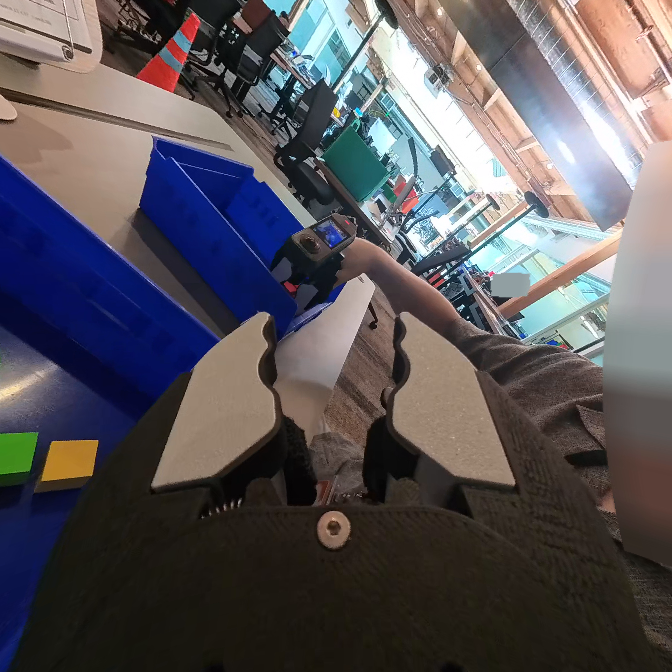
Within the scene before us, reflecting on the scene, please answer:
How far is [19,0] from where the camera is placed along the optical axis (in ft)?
0.886

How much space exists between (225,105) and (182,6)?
1.389 meters

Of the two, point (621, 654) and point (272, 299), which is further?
point (272, 299)

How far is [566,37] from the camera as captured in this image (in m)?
2.612

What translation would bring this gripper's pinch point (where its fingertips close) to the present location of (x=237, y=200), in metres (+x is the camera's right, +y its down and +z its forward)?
(-0.192, -0.256, 0.409)

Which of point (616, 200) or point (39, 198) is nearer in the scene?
point (39, 198)

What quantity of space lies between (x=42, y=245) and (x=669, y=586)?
554 millimetres

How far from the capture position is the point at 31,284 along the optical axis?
23.3cm

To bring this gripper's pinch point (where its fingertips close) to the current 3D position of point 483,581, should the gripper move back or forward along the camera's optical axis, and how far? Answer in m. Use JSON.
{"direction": "back", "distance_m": 0.100}

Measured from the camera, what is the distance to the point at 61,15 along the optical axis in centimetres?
30.5

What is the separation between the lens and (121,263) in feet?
0.715

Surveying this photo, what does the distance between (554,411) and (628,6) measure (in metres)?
3.714

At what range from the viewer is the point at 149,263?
1.193 feet

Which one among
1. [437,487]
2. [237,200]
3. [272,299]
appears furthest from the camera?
[237,200]

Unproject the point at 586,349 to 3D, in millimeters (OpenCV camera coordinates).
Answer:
(3506, 189, 3948)

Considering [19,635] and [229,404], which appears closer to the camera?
[229,404]

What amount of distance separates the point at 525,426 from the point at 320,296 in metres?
0.364

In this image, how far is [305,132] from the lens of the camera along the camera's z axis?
2127mm

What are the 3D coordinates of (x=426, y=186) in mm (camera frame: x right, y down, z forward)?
(1422, -2348, 4413)

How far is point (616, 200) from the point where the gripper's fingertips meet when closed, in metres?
4.896

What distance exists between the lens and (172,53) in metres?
1.616

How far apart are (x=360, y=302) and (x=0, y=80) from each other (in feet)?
2.341

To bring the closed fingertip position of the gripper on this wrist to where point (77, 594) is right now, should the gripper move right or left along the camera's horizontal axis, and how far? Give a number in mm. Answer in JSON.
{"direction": "left", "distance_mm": 41}

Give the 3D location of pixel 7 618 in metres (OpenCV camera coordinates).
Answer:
(-0.179, 0.154, 0.154)

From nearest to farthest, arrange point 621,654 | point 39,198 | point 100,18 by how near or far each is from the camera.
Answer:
1. point 621,654
2. point 39,198
3. point 100,18

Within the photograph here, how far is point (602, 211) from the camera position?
3.475 metres

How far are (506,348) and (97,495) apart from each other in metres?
0.488
